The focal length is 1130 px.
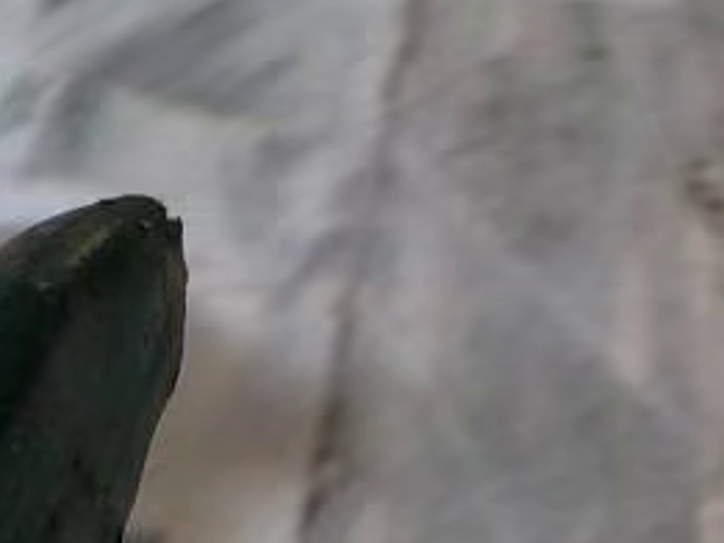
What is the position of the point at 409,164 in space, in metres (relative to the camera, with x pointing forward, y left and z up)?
(1.060, -0.045, 0.101)

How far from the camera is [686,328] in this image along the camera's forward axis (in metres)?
0.978

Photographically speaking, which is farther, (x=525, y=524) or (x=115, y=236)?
(x=525, y=524)

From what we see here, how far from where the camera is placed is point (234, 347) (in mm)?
940

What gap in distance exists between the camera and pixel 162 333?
0.101m

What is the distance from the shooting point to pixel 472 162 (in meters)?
1.066

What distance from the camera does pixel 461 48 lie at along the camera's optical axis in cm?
115.4

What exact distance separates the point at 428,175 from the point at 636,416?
0.966ft

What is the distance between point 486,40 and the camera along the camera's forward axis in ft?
3.822

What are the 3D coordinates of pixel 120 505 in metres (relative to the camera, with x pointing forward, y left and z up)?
(0.091, 0.019, -0.018)

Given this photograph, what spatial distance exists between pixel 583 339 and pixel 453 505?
19.0 centimetres

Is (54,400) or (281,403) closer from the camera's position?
(54,400)

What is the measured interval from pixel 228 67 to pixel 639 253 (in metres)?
0.438

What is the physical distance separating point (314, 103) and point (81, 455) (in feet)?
3.389

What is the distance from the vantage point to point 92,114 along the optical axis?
1.070 meters

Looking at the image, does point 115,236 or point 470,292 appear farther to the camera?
point 470,292

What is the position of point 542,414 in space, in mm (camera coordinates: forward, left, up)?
(924, -148, -116)

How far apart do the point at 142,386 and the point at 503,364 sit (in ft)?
2.840

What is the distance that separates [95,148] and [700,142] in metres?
0.585

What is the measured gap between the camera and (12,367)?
7.0cm

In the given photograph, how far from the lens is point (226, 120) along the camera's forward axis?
107.8 centimetres
